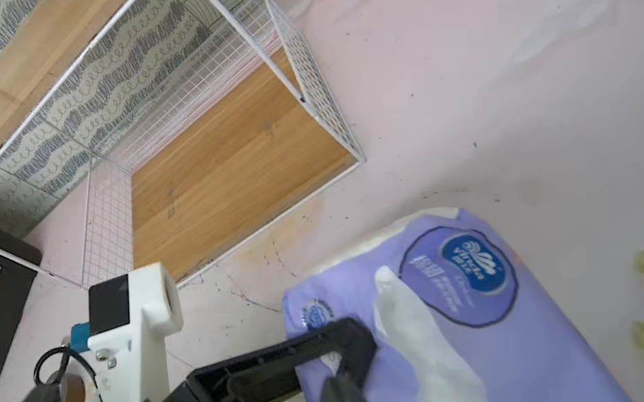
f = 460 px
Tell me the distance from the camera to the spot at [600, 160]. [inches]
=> 13.7 in
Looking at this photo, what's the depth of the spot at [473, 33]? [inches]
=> 16.9 in
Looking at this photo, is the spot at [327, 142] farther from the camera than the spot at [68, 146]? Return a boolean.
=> false
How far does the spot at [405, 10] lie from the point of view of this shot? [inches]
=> 18.9 in
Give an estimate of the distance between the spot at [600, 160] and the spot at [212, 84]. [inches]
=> 16.7 in
